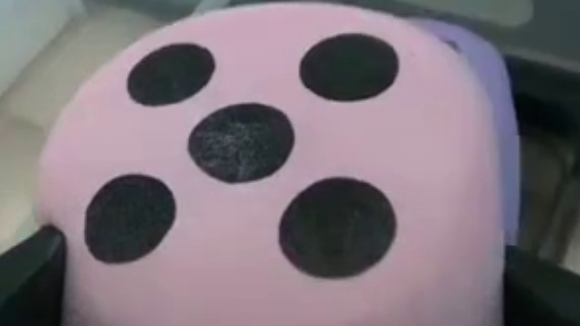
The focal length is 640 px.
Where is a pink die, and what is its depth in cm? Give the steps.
Pixel: (272, 195)
Opposite edges: (69, 250), (502, 250)
Size in pixels = 502 − 69 = 433 px
Actual size ≈ 5.9 cm
Distance from the camera = focal length × actual size / size in pixels = 640 × 5.9 / 433 = 8.7 cm
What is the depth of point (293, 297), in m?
0.077
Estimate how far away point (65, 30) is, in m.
0.371
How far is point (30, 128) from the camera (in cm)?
33.0
